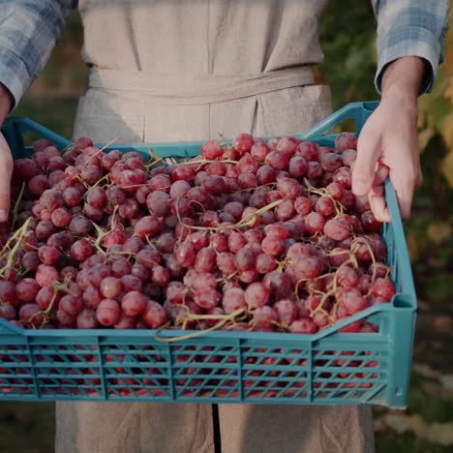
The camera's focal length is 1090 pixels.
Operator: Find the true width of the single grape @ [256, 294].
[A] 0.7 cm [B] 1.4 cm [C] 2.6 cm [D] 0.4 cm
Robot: C
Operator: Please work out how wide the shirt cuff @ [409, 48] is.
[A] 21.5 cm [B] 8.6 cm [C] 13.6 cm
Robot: B
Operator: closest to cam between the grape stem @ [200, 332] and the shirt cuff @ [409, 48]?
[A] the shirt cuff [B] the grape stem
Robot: B
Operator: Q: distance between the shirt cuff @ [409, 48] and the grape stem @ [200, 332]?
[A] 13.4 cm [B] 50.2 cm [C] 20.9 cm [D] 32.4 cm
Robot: B
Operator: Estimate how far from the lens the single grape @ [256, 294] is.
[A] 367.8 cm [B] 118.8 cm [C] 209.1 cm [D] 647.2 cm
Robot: B
